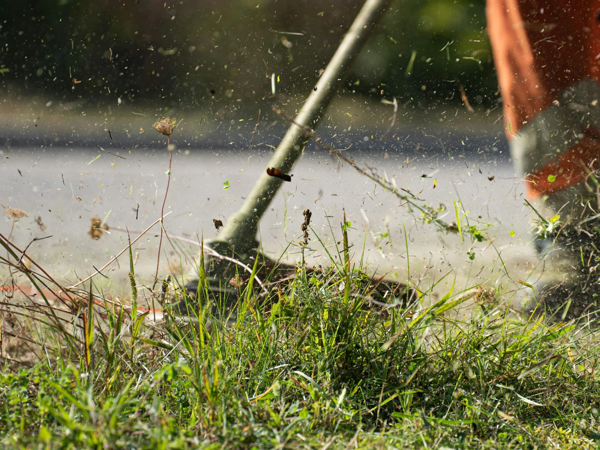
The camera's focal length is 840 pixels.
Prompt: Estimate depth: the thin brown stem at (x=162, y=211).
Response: Roughly 111 centimeters.

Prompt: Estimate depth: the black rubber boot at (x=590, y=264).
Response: Roughly 135 centimeters.

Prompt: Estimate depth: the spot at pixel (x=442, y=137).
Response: Roughly 146 centimeters.

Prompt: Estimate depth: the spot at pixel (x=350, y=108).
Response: Roughly 147 centimeters.

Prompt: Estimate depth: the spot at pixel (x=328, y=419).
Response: Roughly 91 centimeters.

